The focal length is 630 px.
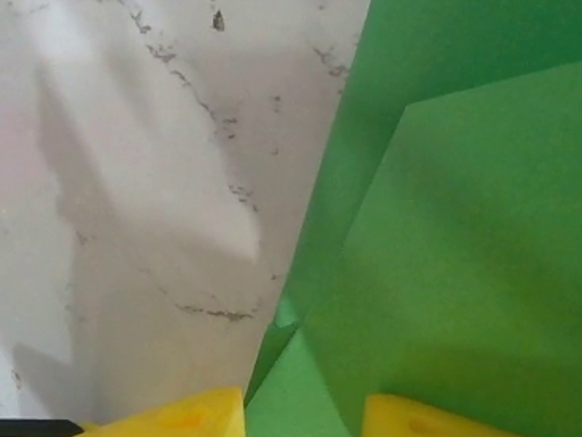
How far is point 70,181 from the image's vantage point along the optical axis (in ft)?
0.432

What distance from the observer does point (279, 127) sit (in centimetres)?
9.5

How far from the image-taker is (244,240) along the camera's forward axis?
10.4 cm

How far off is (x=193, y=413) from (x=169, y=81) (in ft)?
0.181

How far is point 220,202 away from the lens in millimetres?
106

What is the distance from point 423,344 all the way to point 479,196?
0.070 feet

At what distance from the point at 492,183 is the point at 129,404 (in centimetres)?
9.8

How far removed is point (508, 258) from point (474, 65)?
0.022 metres

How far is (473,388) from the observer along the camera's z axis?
7.7 centimetres

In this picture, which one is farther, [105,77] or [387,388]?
[105,77]

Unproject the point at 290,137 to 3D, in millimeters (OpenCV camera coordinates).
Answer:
(0, -12, 94)

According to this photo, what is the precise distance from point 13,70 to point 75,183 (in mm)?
31

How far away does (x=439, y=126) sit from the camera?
71 millimetres

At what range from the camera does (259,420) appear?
10.3 cm

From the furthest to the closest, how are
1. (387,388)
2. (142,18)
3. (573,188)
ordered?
1. (142,18)
2. (387,388)
3. (573,188)

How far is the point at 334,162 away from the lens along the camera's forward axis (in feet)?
0.279

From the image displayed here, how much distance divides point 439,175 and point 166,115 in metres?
0.056

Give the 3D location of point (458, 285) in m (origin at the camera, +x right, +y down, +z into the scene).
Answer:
(0.020, 0.008, 0.074)

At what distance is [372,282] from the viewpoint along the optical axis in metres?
0.082

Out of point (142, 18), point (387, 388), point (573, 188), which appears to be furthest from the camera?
point (142, 18)

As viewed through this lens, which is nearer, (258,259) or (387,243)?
(387,243)

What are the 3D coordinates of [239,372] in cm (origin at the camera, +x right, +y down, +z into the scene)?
(-0.9, 2.7, 11.2)
